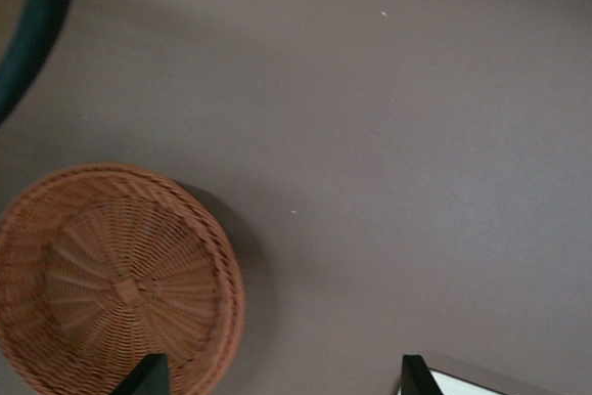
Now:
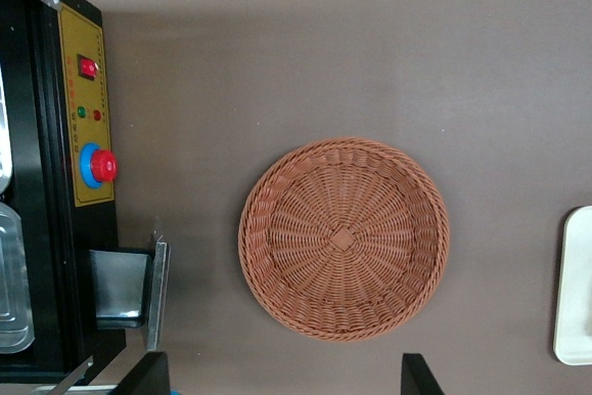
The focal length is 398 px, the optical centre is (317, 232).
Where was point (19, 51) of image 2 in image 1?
out of view
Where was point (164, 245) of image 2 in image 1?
out of view
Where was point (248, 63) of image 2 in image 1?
[96, 46]
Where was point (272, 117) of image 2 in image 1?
[102, 117]
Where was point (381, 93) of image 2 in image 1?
[235, 139]
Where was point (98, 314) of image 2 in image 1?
out of view
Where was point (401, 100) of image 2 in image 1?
[255, 156]
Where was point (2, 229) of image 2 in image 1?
out of view
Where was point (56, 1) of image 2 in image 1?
out of view
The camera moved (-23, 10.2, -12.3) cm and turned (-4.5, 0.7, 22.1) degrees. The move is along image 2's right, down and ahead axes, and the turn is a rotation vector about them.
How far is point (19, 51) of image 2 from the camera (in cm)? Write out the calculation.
In image 1: out of view, so can't triangulate
Estimated depth ≈ 41.7 cm
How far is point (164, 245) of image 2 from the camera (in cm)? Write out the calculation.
In image 1: out of view, so can't triangulate
Estimated depth ≈ 52.3 cm
